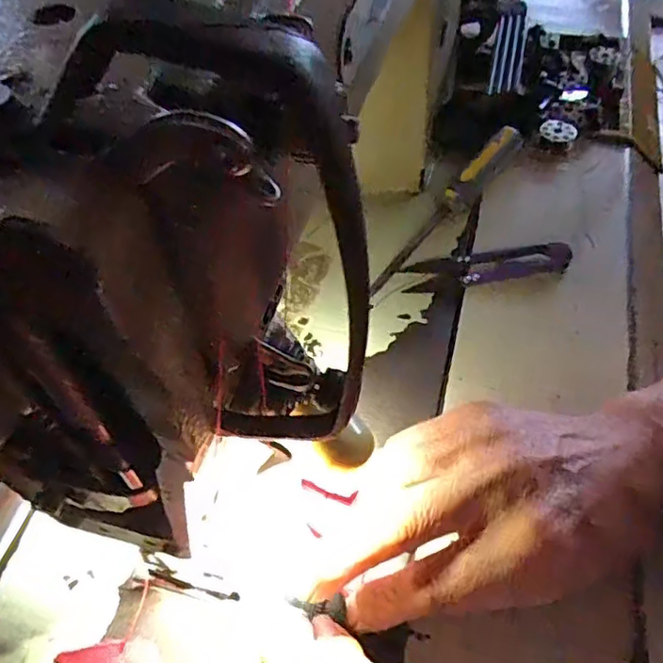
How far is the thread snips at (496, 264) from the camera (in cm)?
35.7
